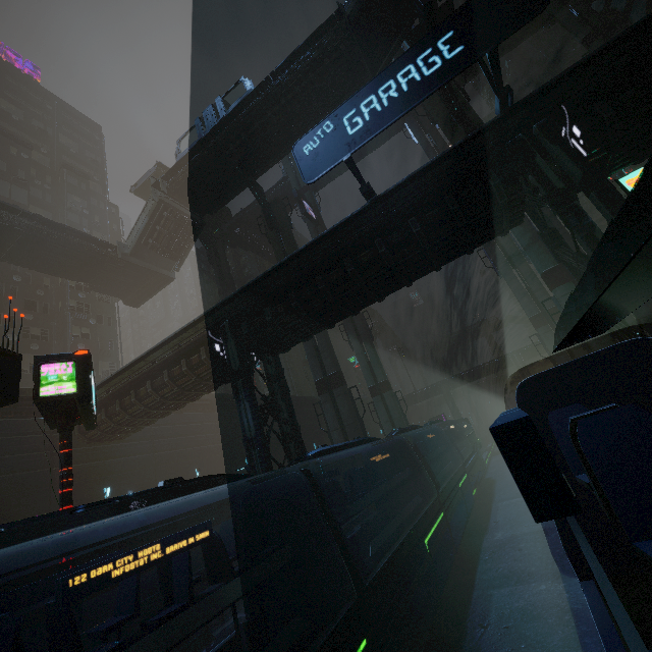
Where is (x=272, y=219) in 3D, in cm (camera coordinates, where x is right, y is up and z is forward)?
(-466, 927, 2838)

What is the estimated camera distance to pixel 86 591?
3.37m

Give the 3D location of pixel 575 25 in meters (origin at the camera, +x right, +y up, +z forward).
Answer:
(22.87, 27.55, 29.94)

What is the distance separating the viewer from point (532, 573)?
11.8 m

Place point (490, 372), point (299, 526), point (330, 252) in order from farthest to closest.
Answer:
point (490, 372) > point (330, 252) > point (299, 526)

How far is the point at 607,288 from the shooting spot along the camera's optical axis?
192 centimetres

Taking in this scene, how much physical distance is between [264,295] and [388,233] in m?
5.62

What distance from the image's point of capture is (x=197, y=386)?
16562 millimetres

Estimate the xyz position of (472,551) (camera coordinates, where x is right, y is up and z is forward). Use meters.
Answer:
(6.96, -10.75, 15.52)

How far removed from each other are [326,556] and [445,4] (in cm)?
3375

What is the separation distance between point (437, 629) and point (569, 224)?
13191 mm

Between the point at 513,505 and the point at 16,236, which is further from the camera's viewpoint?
the point at 16,236

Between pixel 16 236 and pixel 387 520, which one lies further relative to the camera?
pixel 16 236

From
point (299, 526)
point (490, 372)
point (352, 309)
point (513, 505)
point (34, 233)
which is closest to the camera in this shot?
point (299, 526)

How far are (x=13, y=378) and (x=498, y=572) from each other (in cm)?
1713

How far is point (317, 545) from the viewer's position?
6969mm

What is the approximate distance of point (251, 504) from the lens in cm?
797

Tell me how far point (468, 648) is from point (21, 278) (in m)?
40.6

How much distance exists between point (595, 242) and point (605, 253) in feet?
31.3

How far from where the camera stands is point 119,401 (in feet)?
57.3

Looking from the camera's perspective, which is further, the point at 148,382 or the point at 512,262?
the point at 512,262

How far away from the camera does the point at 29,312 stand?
3069 centimetres

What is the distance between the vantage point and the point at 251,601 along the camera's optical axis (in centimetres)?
746
